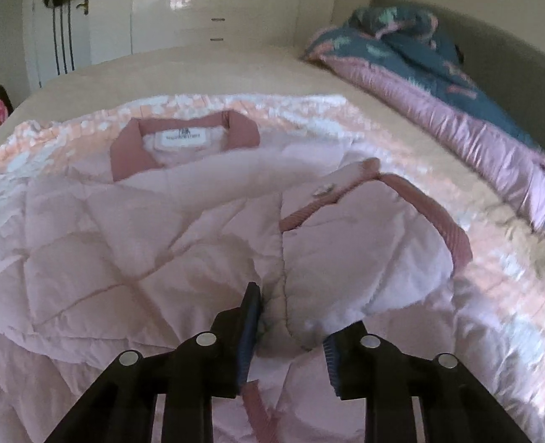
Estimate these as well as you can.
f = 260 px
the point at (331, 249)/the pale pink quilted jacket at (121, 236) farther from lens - The pale pink quilted jacket at (121, 236)
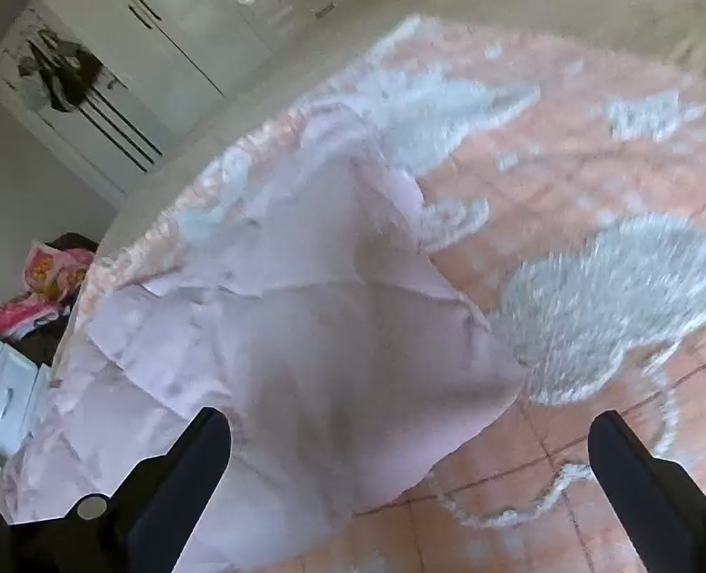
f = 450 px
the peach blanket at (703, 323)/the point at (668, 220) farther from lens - The point at (668, 220)
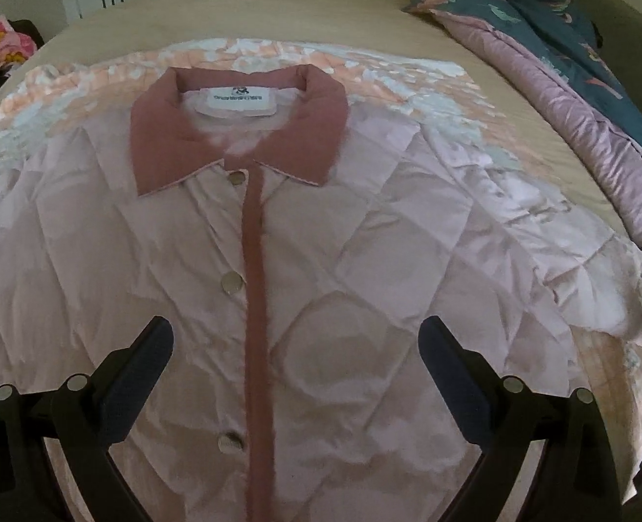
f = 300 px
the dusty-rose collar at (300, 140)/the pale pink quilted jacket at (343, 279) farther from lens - The dusty-rose collar
